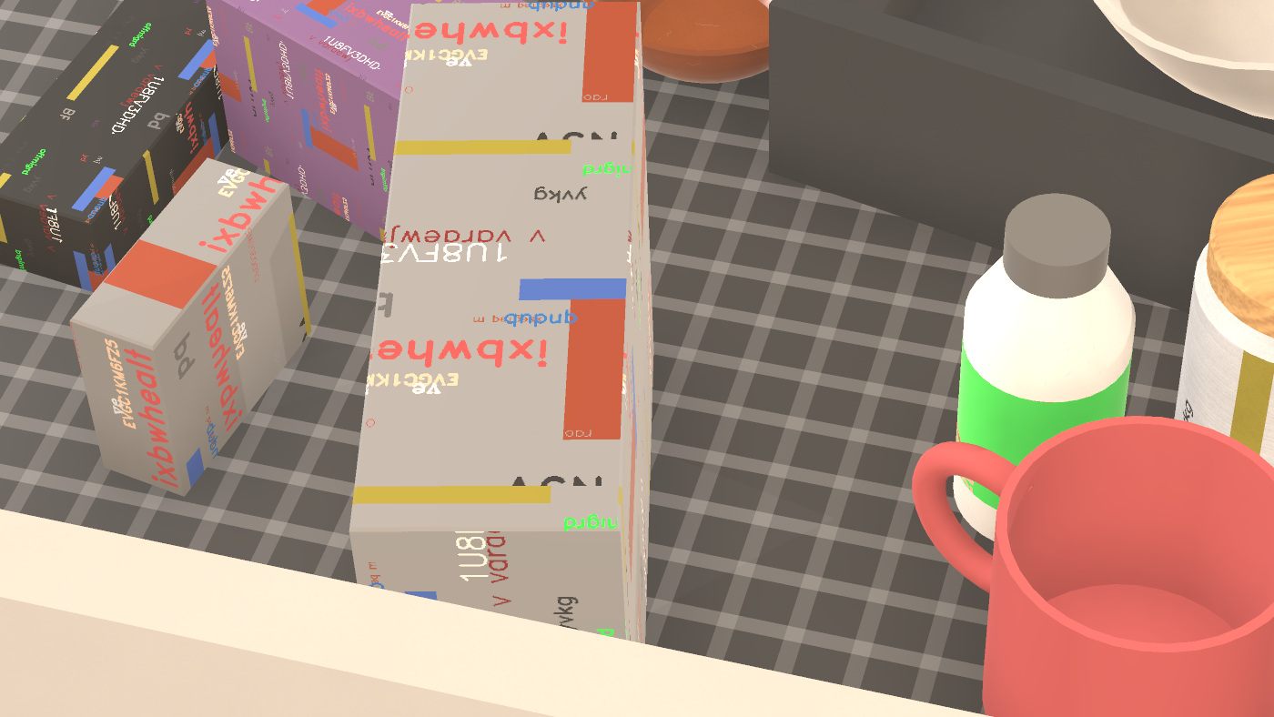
Prompt: What depth would a depth sensor at the camera report for the mug at 1118,569? Reply in plain English.
Response: Somewhere near 91.6 cm.

Prompt: Give me the range from the camera to the bottle at 1041,339. Reply in plain English.
Response: Its depth is about 87.7 cm.

Prompt: Straight-line distance, the box at 193,326 to point 37,121? Reply in plain English.
Response: Best guess: 14.2 cm.

Prompt: distance camera the box at 193,326
Reply in plain English.
Response: Around 93.2 cm.

Prompt: Camera-to-point 521,183 range? Reply in plain English.
Response: It's roughly 84.1 cm from the lens.

Prompt: Tell me the distance from the camera to point 573,670. Reply in plain English.
Response: Its depth is about 55.5 cm.

Prompt: If you measured straight from point 573,670 to the mug at 1118,569 with a ruler, what would you get? Reply in plain English.
Response: I'd say 39.4 cm.

